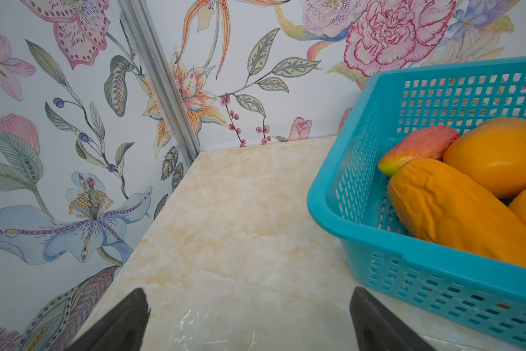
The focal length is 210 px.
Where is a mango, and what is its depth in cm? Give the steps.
Position in the image: (427, 143)
Edges: (379, 161), (458, 134)
Span in the image = sqrt((458 - 379)^2 + (161 - 134)^2) = 83 px
True span: about 10.9 cm
Distance from the camera = focal length * true span / span in the image = 210 * 10.9 / 83 = 27.6 cm
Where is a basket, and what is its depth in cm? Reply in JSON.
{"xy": [471, 276], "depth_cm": 10.3}
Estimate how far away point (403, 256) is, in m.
0.118
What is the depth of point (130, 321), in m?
0.083
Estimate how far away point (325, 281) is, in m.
0.211
